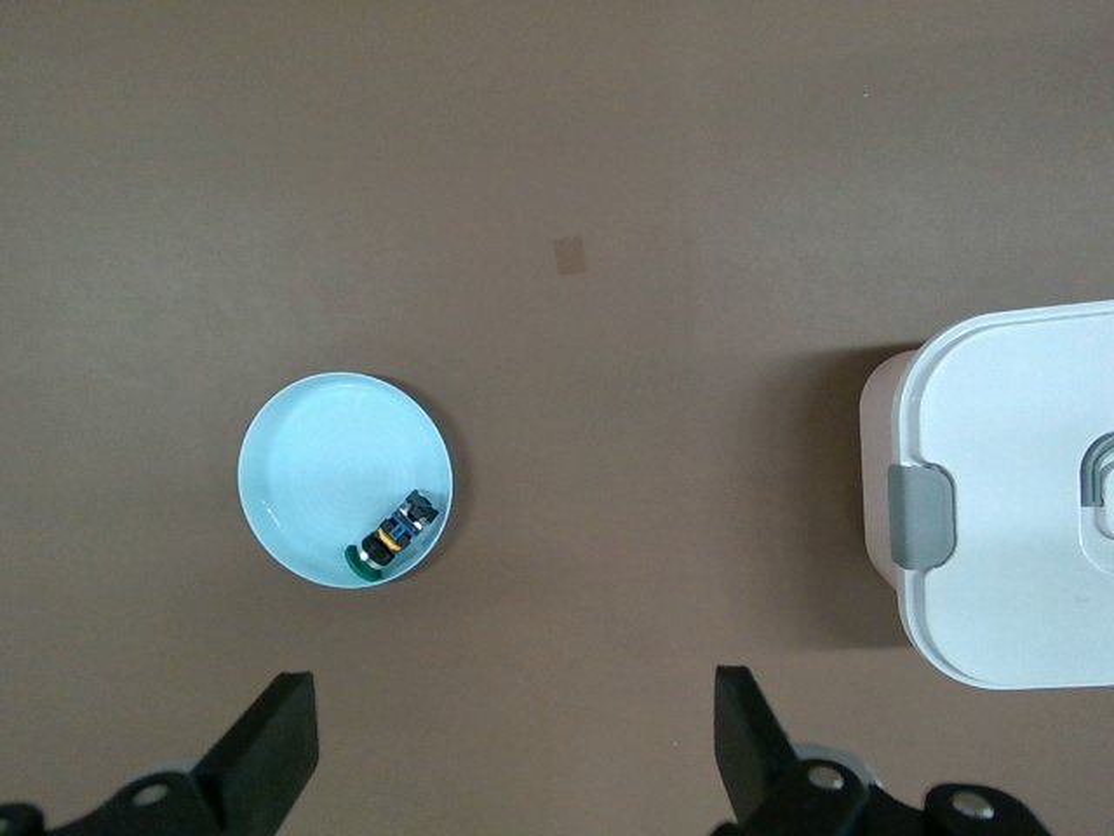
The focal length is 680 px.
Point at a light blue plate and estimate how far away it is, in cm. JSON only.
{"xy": [338, 448], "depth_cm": 57.9}
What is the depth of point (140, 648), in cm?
61.2
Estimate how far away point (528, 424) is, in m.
0.57
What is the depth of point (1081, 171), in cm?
52.5
